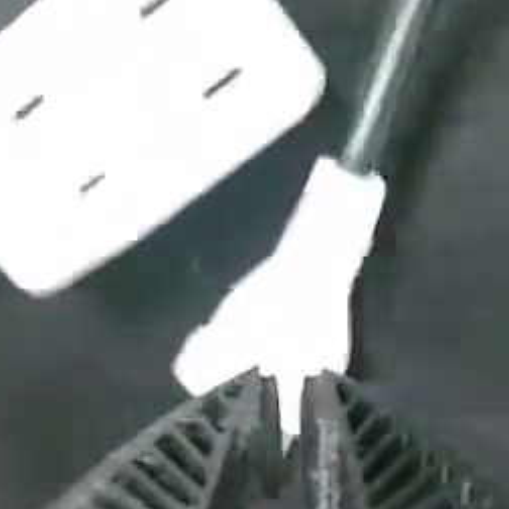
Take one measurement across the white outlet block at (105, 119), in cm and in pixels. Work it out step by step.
Physical size ≈ 3.0 cm
Edge pixels: (24, 12), (176, 211)
Apparent size = √((176 − 24)² + (211 − 12)²) = 250 px
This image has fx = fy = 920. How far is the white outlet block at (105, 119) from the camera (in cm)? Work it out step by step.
Distance = focal length × physical size ÷ apparent size = 920 × 3.0 ÷ 250 = 11.0 cm
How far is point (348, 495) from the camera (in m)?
0.11
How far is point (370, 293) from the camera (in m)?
0.14
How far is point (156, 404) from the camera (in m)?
0.14
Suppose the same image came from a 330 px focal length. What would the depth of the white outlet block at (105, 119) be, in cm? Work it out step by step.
Distance = focal length × physical size ÷ apparent size = 330 × 3.0 ÷ 250 = 4.0 cm
